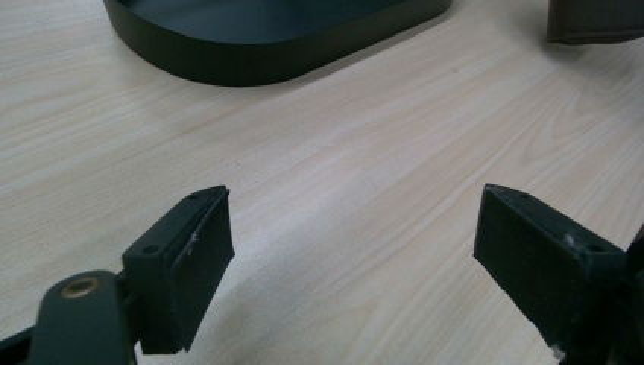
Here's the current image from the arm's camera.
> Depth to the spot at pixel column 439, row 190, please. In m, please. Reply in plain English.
Measured from the camera, the spot at pixel column 439, row 190 is 0.181 m away.
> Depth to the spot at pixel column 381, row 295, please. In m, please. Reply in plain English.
Measured from the camera, the spot at pixel column 381, row 295 is 0.146 m away.
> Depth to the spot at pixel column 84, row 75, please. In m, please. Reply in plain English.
Measured from the camera, the spot at pixel column 84, row 75 is 0.173 m away.
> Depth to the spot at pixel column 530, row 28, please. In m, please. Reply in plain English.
Measured from the camera, the spot at pixel column 530, row 28 is 0.296 m away.
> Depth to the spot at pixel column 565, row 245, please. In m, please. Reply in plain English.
Measured from the camera, the spot at pixel column 565, row 245 is 0.065 m away.
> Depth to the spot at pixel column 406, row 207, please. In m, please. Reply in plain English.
Measured from the camera, the spot at pixel column 406, row 207 is 0.172 m away.
